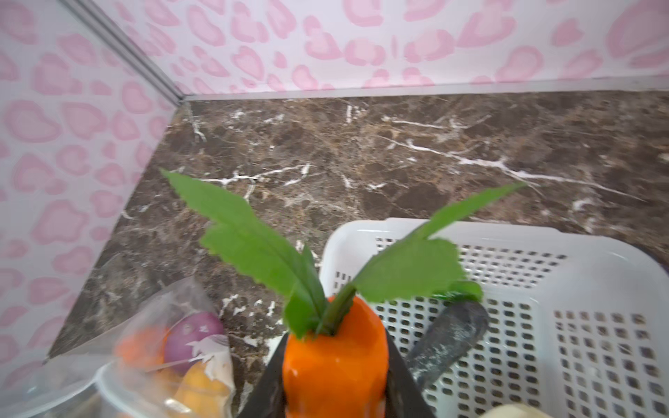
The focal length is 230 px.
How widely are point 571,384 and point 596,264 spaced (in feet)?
0.369

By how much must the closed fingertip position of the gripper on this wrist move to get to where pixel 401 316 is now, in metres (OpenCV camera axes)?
(0.088, 0.076, 0.202)

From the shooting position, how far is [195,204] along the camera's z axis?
2.99 inches

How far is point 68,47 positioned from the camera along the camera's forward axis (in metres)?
0.471

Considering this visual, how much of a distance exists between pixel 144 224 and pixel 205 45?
37.5cm

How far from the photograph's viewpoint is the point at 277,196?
0.423 metres

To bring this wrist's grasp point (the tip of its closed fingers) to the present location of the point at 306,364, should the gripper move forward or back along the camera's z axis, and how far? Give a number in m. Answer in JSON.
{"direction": "back", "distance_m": 0.030}

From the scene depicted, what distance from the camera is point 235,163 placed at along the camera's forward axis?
0.483 m

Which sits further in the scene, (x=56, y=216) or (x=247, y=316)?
(x=56, y=216)

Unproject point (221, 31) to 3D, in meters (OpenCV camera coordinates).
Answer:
(-0.213, -0.320, 0.449)

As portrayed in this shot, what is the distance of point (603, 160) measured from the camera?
0.297 meters

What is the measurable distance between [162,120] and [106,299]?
1.446ft

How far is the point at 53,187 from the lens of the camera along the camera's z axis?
479 millimetres

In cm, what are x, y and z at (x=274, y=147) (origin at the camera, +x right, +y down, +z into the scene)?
(-11.7, -11.5, 46.7)

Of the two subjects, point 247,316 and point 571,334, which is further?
point 247,316

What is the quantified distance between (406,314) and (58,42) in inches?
30.72

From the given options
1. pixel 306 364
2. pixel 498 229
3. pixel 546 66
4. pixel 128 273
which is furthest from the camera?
pixel 128 273

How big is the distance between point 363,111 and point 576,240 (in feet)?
1.125

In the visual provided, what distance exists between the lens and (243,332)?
35.3cm

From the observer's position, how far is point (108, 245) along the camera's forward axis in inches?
19.93

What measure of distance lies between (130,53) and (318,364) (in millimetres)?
764

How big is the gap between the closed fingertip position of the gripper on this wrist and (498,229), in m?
0.190

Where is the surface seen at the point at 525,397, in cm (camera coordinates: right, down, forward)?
(19.6, 17.9, 23.8)

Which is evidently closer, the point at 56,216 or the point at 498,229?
the point at 498,229

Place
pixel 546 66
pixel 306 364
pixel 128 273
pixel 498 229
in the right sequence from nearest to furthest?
pixel 306 364 → pixel 498 229 → pixel 546 66 → pixel 128 273

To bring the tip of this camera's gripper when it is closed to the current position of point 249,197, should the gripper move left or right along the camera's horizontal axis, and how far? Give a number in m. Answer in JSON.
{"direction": "left", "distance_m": 0.155}

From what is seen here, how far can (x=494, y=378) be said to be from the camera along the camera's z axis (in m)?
0.253
